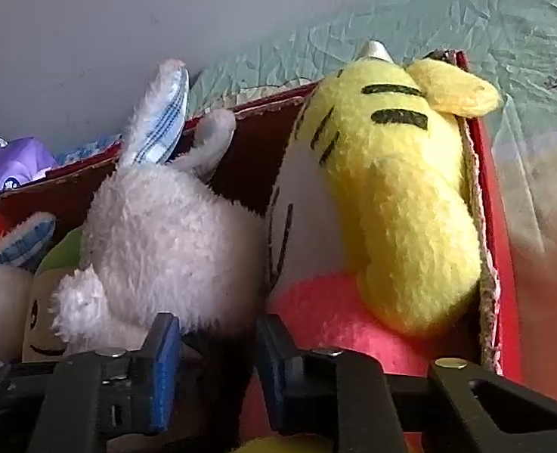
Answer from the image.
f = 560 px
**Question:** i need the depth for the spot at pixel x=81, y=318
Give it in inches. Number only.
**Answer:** 6.4

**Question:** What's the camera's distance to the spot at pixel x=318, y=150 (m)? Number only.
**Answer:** 0.167

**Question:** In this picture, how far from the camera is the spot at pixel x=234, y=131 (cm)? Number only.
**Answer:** 24.2

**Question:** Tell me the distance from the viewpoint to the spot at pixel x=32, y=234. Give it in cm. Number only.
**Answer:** 30.6

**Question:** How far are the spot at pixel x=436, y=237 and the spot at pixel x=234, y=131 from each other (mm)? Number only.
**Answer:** 131

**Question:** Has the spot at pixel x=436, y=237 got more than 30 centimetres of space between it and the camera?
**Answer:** no

